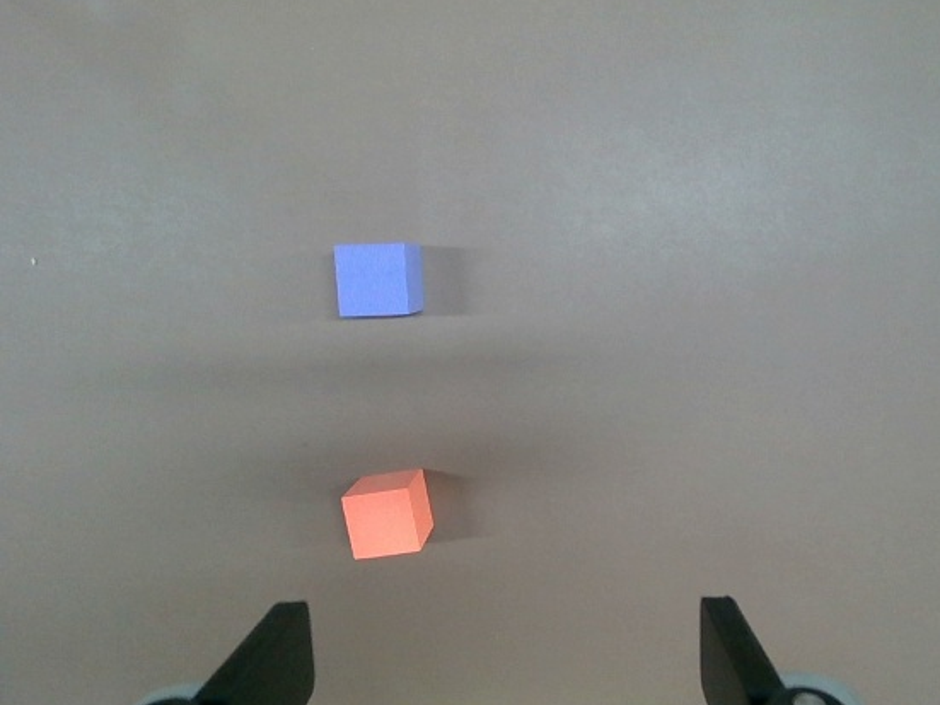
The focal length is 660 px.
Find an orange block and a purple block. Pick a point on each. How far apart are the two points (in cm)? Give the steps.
Orange block: at (388, 516), depth ≈ 59.1 cm
Purple block: at (376, 279), depth ≈ 55.4 cm
Offset in the image plane ≈ 20.7 cm
Depth offset = 59.1 - 55.4 = 3.7 cm
Distance = √(offset in the image plane² + depth offset²) = √(20.7² + 3.7²) = 21.0 cm
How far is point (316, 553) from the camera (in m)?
0.665
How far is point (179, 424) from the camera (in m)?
0.647
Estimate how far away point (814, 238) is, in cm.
59.7
